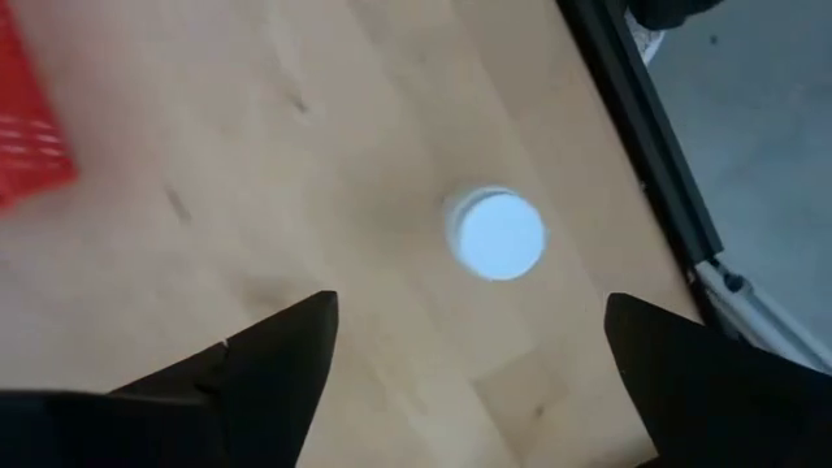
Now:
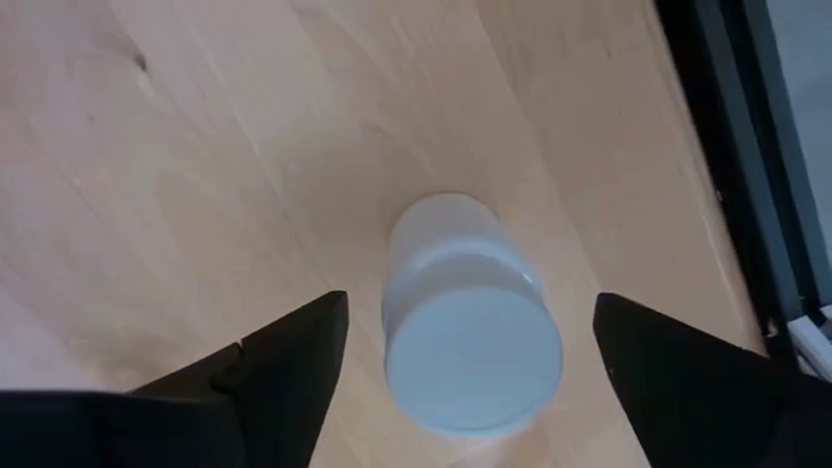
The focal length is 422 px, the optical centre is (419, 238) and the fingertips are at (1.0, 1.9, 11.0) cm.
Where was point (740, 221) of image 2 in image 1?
[657, 200]
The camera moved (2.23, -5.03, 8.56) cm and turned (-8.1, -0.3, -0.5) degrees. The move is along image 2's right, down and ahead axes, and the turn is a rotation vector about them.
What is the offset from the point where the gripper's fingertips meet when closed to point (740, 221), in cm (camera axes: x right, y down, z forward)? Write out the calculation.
In image 1: (657, 200)
Lens distortion: small
With the camera's turn undone = (657, 200) rotated by (8.1, 0.3, 0.5) degrees = (666, 141)
Shift in y = 141 - 221 = -80 px
Pixels from centre = 141 - 238 = -97 px
Depth = (focal length · move down - pixels from centre · move ahead) / shift = (422 · (-5.03) - (-97) · 8.56) / (-80) = (-2122.66 - (-830.32)) / (-80) = -1292.34 / (-80) = 16.2 cm
Right of the camera ≈ 12.5 cm
Down from the camera ≈ -0.7 cm
From the fingertips = (right, down, depth) - fingertips = (12.5, -0.7, 16.2) - (1.0, 1.9, 11.0) = (11.5, -2.6, 5.2) cm
Between the fingers? no
